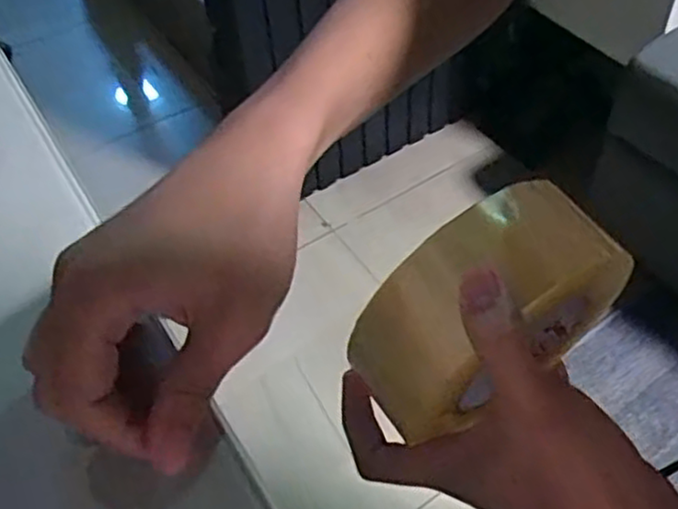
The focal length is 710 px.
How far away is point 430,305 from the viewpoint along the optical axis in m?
0.29

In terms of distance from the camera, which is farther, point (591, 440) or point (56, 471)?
point (56, 471)

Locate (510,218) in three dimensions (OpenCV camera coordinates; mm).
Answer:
(72, -15, 295)

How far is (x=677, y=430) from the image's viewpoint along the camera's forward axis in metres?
1.07

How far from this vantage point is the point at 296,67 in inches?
12.03

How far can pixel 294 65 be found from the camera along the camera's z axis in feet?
1.01

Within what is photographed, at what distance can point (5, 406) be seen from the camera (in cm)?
30.9

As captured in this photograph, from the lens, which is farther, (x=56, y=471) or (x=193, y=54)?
(x=193, y=54)

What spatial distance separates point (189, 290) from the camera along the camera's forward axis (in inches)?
10.38

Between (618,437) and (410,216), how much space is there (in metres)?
1.17

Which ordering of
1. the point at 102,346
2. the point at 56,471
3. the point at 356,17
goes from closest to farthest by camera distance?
the point at 102,346 < the point at 56,471 < the point at 356,17

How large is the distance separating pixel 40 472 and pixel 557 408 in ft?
0.66

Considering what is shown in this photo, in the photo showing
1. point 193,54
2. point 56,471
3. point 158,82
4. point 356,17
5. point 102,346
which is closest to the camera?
point 102,346

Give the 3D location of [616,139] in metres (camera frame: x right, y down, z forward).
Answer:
(0.416, -0.172, 1.042)

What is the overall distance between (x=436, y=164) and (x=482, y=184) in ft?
0.42

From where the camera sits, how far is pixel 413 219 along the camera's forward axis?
1.43 meters

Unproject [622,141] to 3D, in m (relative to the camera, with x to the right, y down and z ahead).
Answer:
(0.421, -0.168, 1.035)

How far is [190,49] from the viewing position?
1.53 meters

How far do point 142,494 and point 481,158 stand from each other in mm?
1245

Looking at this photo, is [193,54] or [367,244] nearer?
[367,244]

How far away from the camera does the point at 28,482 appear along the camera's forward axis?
28.9cm

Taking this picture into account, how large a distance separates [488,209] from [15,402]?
0.708 ft
